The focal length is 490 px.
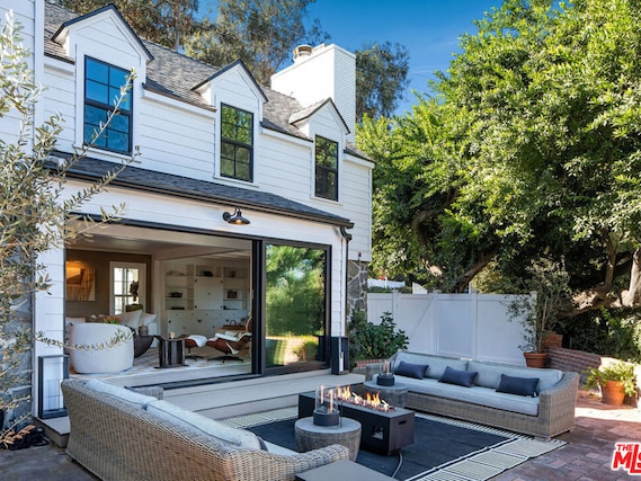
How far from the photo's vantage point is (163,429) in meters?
3.41

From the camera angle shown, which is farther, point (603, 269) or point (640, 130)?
point (603, 269)

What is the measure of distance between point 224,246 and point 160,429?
7.21m

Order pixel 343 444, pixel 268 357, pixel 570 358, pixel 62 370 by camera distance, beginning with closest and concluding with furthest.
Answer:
pixel 343 444
pixel 62 370
pixel 268 357
pixel 570 358

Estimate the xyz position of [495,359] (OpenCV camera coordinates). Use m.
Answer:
(4.08, 2.79, 11.49)

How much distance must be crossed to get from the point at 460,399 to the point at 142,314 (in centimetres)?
705

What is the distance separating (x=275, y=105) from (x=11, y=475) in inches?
367

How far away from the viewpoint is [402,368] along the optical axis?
761cm

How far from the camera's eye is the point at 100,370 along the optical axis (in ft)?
23.6

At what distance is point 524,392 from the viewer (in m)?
6.31

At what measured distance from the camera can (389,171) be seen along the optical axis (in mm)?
14054

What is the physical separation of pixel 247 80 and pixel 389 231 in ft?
21.8

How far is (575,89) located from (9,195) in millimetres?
8907

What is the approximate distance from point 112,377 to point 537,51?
32.5ft

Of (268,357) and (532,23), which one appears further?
(532,23)

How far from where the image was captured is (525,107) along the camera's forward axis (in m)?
9.24

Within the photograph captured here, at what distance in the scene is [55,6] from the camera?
945cm

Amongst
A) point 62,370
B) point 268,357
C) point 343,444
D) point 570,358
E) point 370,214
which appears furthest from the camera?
point 370,214

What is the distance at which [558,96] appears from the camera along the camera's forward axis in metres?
8.56

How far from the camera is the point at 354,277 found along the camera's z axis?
36.8 feet

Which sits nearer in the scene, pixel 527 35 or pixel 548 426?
pixel 548 426

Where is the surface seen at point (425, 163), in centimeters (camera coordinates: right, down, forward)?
(295, -216, 1381)

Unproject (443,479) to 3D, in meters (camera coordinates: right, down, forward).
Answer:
(1.15, 2.25, 4.61)
